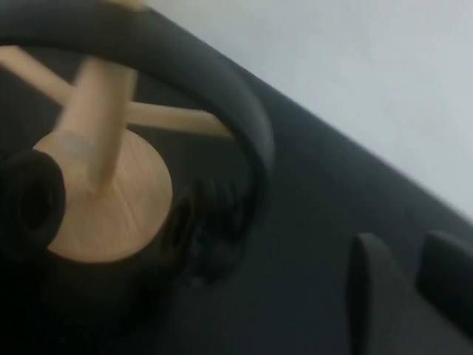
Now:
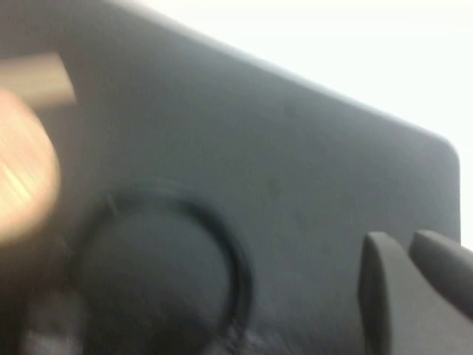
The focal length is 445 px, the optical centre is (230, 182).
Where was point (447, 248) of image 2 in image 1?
on the gripper
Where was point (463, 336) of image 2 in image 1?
on the gripper
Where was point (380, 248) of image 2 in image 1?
on the gripper
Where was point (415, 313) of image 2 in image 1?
on the gripper
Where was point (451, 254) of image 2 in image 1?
on the gripper
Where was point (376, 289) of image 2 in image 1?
on the gripper
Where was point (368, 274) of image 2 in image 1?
on the gripper
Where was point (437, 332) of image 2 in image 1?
on the gripper
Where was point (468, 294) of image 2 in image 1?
on the gripper
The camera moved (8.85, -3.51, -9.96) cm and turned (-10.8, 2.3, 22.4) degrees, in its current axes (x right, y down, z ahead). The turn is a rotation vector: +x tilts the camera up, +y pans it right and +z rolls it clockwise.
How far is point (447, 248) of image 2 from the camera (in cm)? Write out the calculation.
In image 1: it moves with the camera, so can't triangulate
Estimated depth ≈ 10.0 cm
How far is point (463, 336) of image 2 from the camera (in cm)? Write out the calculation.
In image 1: it moves with the camera, so can't triangulate
Estimated depth ≈ 4.9 cm
